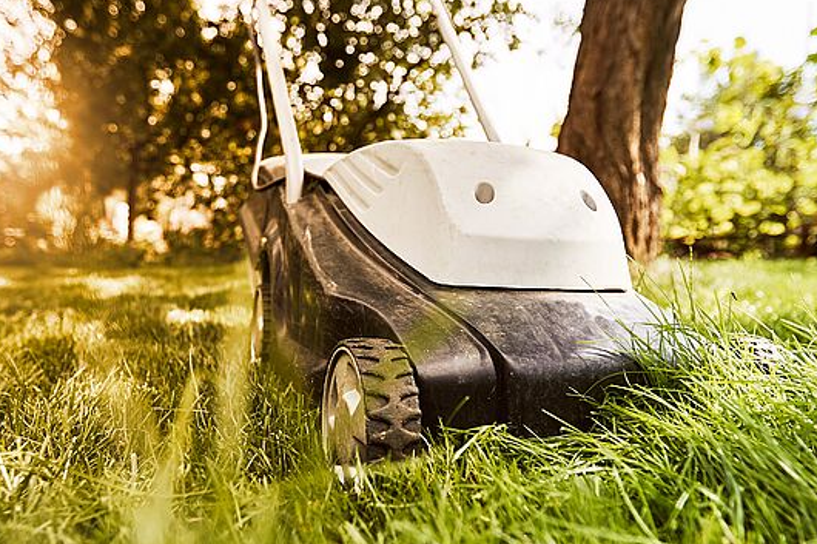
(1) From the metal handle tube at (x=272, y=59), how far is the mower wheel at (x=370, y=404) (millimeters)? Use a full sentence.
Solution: The straight-line distance between the metal handle tube at (x=272, y=59) and the mower wheel at (x=370, y=404) is 724 mm.
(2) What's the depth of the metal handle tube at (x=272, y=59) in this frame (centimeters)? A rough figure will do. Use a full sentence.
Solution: The distance between the lens and the metal handle tube at (x=272, y=59) is 137 cm.
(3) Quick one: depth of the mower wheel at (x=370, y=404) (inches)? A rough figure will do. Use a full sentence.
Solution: Relative to the camera, the mower wheel at (x=370, y=404) sits at a depth of 36 in.
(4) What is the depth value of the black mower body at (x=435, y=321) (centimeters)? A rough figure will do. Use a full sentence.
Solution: Measured from the camera, the black mower body at (x=435, y=321) is 97 cm away.
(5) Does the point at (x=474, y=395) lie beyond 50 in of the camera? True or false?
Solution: False
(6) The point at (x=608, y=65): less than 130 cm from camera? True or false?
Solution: False
